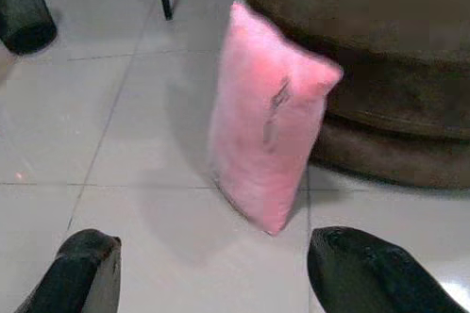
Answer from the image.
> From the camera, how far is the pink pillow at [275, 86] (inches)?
23.6
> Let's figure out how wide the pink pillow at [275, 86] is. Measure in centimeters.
19.7
